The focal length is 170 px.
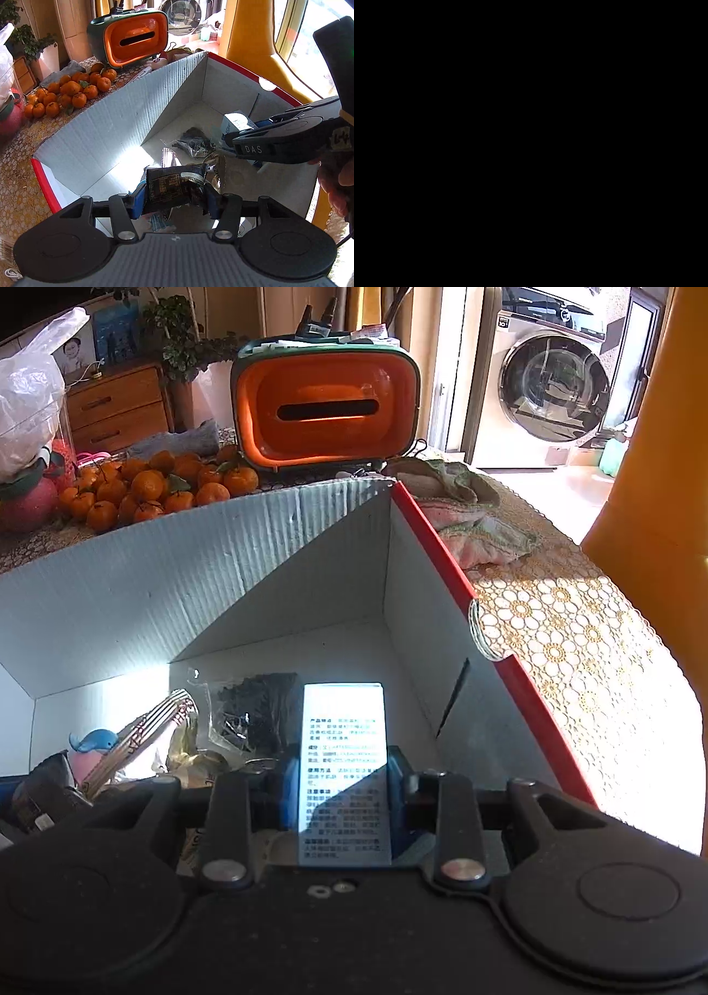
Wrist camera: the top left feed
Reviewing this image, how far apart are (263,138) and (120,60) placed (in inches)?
14.91

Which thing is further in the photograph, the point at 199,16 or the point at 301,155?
the point at 199,16

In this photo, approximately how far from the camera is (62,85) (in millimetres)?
332

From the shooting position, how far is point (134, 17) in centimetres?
28.7

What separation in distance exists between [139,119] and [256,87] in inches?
6.74

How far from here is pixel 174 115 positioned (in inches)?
10.74

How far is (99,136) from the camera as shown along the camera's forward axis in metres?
0.17

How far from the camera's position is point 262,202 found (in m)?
0.08

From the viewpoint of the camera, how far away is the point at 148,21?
321 mm

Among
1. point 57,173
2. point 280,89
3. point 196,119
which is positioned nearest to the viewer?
point 57,173

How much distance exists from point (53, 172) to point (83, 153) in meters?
0.04

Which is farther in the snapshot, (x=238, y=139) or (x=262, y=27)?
(x=262, y=27)

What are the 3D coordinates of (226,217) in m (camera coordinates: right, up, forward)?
(0.025, -0.034, 0.072)

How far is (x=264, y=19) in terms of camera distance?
380 millimetres

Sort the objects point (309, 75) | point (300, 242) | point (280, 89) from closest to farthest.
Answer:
point (300, 242), point (280, 89), point (309, 75)

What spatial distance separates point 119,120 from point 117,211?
132 millimetres

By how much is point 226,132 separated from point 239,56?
0.49m

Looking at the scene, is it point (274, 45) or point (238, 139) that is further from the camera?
point (274, 45)

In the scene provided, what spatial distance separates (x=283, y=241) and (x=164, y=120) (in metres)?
0.23

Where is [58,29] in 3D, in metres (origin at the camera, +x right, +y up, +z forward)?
(-1.021, 1.027, 0.883)

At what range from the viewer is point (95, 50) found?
34.0 centimetres

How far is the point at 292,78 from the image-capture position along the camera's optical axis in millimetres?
474

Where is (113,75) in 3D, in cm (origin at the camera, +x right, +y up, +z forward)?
(-14.5, 16.9, 34.6)
